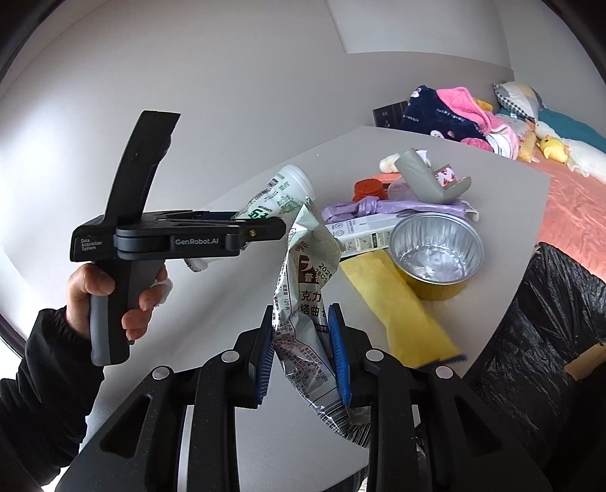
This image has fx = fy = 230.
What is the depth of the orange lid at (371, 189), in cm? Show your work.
Actual size ≈ 3.5 cm
Opposite edges: (353, 191), (384, 188)
Size in the image = √((384 - 353)² + (191 - 188)²) = 31 px
Depth = focal length × actual size / size in the image = 230 × 3.5 / 31 = 26.0 cm
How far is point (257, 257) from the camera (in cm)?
27.7
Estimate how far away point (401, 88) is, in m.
0.547
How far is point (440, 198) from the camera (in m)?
0.174
